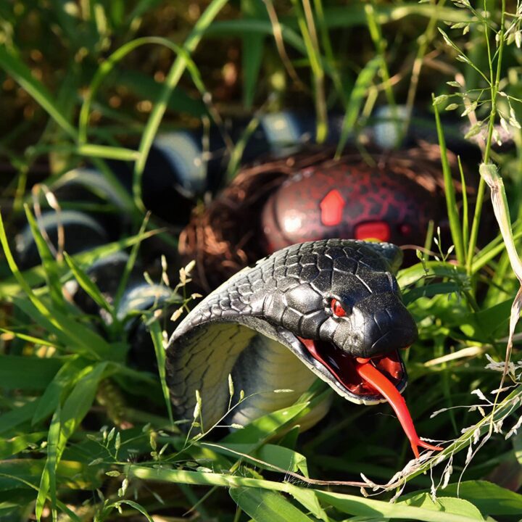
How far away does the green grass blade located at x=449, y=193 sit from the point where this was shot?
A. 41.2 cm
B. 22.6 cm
A
